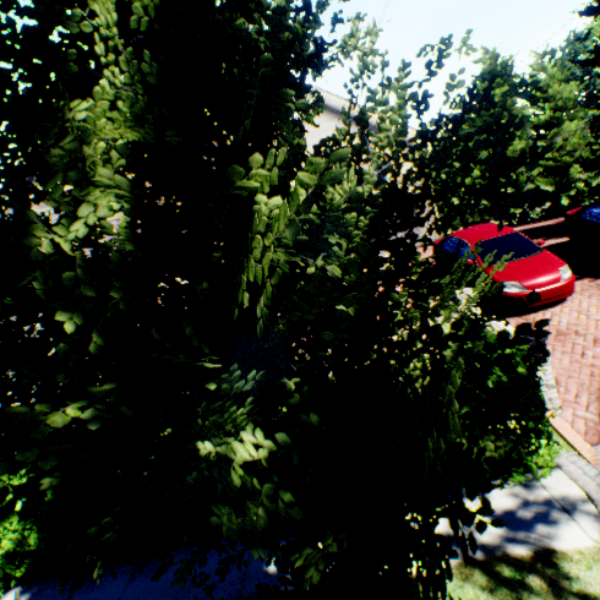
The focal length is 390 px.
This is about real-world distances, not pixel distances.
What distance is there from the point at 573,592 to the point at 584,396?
3.78 m

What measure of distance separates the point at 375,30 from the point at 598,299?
9.76m

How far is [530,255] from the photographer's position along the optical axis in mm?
10294

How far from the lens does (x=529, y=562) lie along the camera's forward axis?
13.7 feet

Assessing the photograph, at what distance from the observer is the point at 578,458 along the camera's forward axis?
18.2ft

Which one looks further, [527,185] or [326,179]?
[527,185]

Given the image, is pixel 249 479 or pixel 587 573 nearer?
pixel 249 479

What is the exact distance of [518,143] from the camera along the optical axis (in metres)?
25.6

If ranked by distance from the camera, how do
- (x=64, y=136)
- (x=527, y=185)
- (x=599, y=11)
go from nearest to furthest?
(x=64, y=136) < (x=599, y=11) < (x=527, y=185)

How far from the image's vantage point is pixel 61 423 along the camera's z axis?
147cm

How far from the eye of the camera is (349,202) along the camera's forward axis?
139cm

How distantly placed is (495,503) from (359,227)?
15.7 feet

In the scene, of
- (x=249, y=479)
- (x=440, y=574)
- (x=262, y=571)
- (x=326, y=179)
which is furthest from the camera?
(x=262, y=571)

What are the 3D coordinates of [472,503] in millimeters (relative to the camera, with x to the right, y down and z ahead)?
(2218, 2624, 5163)

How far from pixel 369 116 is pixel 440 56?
96cm

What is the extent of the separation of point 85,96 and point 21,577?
7.77 meters

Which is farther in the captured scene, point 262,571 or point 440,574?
point 262,571

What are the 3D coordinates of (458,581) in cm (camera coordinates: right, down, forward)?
(166, 293, 420)

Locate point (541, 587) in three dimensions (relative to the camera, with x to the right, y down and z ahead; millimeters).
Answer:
(2342, 2777, 3907)

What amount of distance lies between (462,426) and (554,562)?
10.9ft

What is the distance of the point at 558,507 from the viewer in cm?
474

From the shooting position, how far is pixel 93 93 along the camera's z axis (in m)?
1.62

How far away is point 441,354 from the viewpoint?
1027 mm
